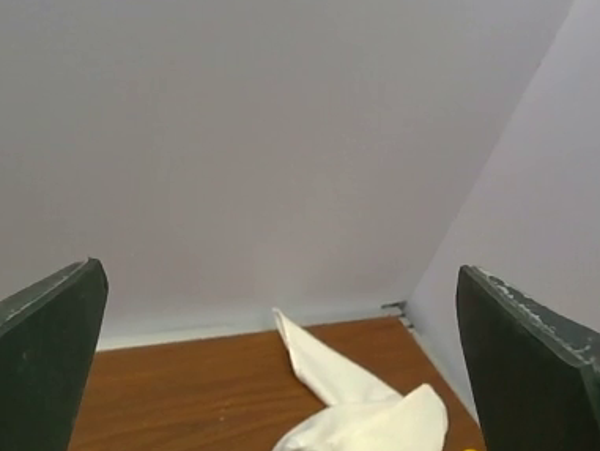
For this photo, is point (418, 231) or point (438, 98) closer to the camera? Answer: point (438, 98)
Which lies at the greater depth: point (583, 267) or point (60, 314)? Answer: point (583, 267)
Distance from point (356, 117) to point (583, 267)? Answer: 16.6 in
